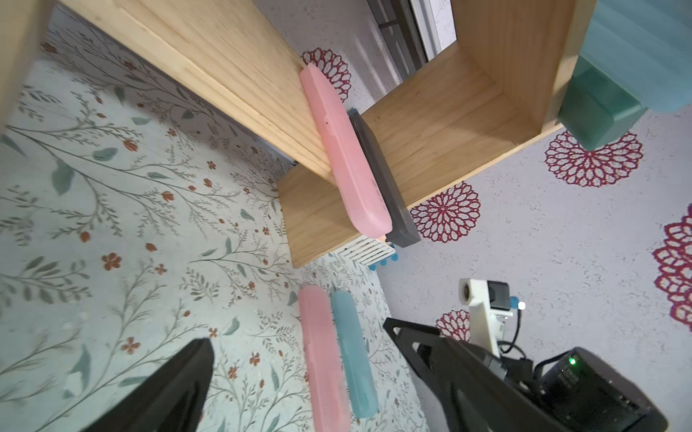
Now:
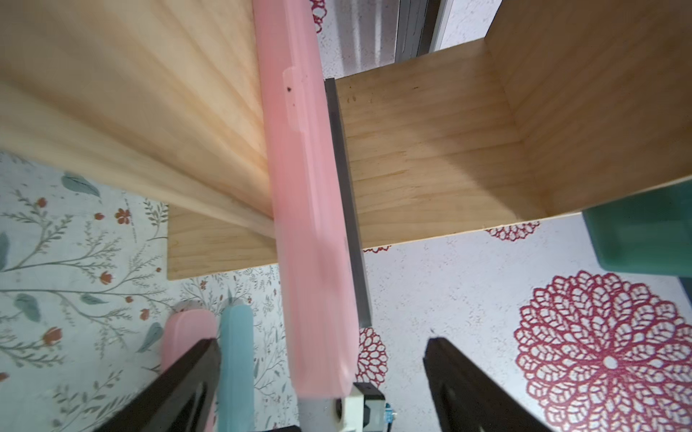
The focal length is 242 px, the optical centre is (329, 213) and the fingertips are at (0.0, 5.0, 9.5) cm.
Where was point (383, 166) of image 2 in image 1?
[407, 150]
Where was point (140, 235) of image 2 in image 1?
[275, 241]
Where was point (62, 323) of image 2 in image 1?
[253, 280]
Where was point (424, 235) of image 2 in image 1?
[447, 182]
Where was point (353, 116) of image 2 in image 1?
[380, 128]
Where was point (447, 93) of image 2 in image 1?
[440, 85]
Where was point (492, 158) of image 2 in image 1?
[485, 112]
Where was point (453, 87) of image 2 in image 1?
[443, 80]
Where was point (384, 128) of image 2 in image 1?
[402, 126]
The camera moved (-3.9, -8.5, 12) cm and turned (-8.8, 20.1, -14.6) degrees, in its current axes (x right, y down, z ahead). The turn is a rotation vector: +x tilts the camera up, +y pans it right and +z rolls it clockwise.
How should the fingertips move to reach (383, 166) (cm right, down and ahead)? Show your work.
Same point in image 1: (407, 150)
Lens distortion: small
Without the rotation = (407, 150) rotated by (8.8, -20.1, 14.6) degrees = (340, 125)
Shift in x = 340 - 383 = -43 px
Pixels from centre = 340 - 329 = 11 px
Depth = (focal length * move right - pixels from centre * move ahead) / shift = (242 * (-3.9) - 11 * 12) / (-43) = (-943.8 - 132) / (-43) = -1075.8 / (-43) = 25.0 cm
Right of the camera: about 5.6 cm
Down from the camera: about -4.6 cm
From the fingertips = (right, down, depth) - fingertips = (5.6, -4.6, 25.0) - (0.0, 5.0, 9.5) = (5.6, -9.6, 15.5) cm
Is that point where the fingertips would close? no
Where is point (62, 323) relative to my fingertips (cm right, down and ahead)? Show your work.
Same point in image 1: (253, 280)
Lens distortion: small
Without the rotation = (253, 280) rotated by (8.8, -20.1, 14.6) degrees = (134, 214)
Shift in y = 214 - 323 = -109 px
Pixels from centre = 214 - 213 = 1 px
Depth = (focal length * move down - pixels from centre * move ahead) / shift = (242 * (-8.5) - 1 * 12) / (-109) = (-2057 - 12) / (-109) = -2069 / (-109) = 19.0 cm
Right of the camera: about -21.0 cm
Down from the camera: about 8.1 cm
From the fingertips = (right, down, depth) - fingertips = (-21.0, 8.1, 19.0) - (0.0, 5.0, 9.5) = (-21.0, 3.1, 9.5) cm
Is that point where the fingertips would close? no
